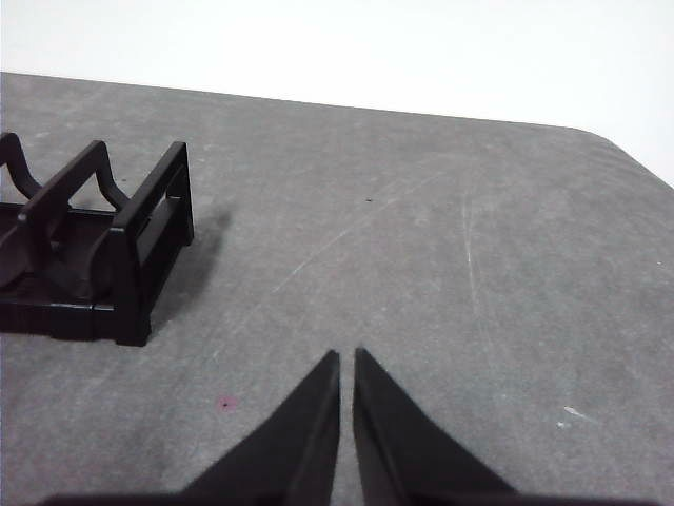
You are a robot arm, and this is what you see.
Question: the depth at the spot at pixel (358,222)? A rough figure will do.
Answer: 16 inches

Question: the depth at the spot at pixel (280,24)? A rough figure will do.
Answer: 25 inches

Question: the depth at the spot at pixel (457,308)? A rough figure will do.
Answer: 13 inches

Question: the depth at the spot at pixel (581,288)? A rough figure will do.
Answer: 15 inches

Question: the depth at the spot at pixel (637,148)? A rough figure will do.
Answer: 29 inches

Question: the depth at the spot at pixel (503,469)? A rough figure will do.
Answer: 9 inches

